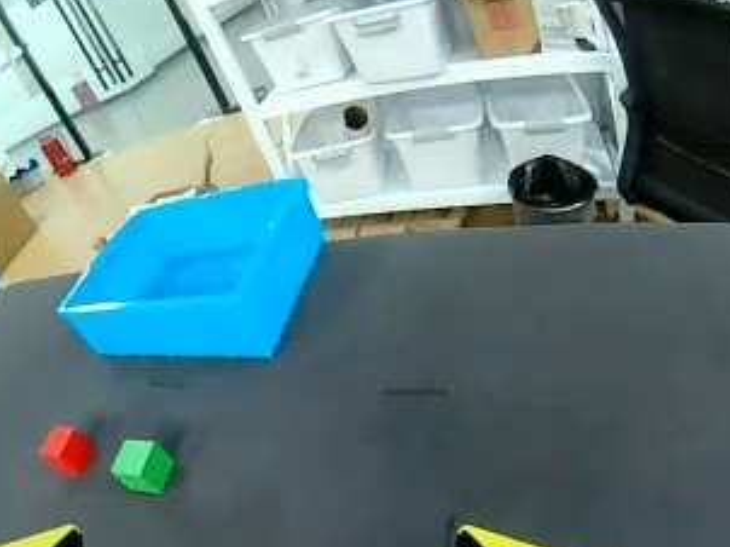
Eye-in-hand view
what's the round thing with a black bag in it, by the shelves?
a trash can

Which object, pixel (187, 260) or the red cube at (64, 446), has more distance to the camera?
pixel (187, 260)

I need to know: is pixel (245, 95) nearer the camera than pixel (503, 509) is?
Nope

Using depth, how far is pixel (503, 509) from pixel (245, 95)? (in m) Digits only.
1.507

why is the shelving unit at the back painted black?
it's not, it's white

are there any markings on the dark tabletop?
yeah, it has a few short dark line marks on it.

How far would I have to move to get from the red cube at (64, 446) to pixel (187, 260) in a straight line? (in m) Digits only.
0.267

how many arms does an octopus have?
eight

